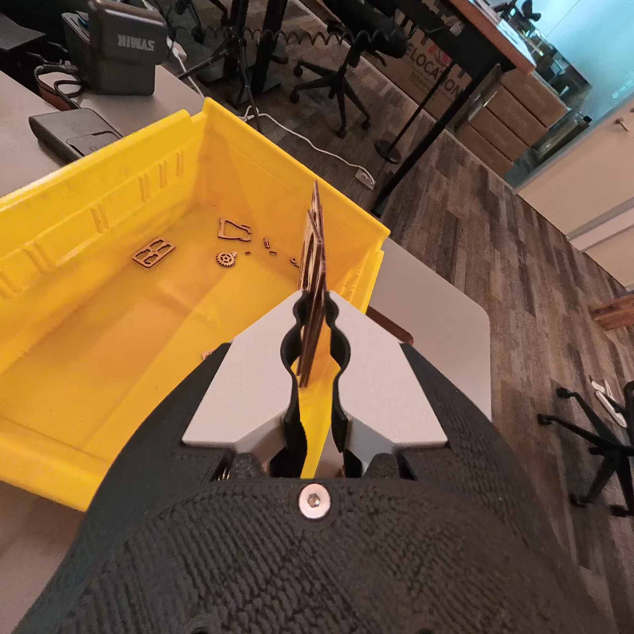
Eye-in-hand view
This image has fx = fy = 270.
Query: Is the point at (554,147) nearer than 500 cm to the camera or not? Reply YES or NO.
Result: YES
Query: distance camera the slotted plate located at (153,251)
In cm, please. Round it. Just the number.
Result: 26
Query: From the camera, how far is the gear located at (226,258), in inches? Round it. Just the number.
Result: 12
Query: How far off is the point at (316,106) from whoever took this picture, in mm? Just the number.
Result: 1972
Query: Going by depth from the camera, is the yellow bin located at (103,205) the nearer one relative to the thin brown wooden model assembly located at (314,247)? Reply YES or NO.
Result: NO
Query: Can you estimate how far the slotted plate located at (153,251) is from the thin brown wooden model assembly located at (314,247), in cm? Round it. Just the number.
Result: 19
